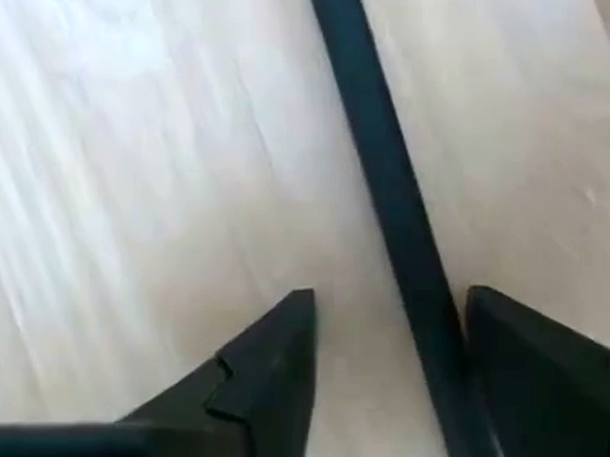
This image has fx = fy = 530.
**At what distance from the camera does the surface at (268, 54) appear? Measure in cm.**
9.8 cm

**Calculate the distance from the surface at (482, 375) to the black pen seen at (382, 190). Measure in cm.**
3.8 cm

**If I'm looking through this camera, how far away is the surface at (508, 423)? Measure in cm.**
8.4 cm

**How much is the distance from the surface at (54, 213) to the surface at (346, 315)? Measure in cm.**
5.6 cm

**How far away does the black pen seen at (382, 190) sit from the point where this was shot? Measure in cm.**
9.8 cm

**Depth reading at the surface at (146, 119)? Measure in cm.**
9.7 cm

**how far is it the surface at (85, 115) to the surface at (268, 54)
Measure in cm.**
3.5 cm

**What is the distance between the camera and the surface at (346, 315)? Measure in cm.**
9.9 cm

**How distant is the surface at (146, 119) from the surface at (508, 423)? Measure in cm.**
8.2 cm

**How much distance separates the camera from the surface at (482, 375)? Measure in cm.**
9.4 cm

